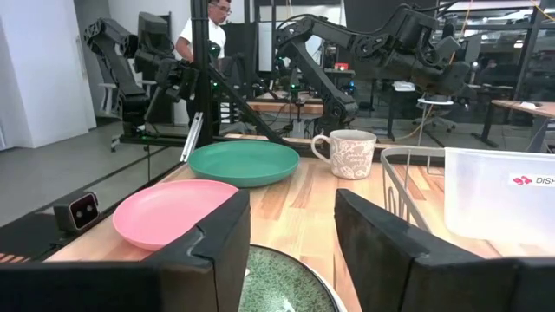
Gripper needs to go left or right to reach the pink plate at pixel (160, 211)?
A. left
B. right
A
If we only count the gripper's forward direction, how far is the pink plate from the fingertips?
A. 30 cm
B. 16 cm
A
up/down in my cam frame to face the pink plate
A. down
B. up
A
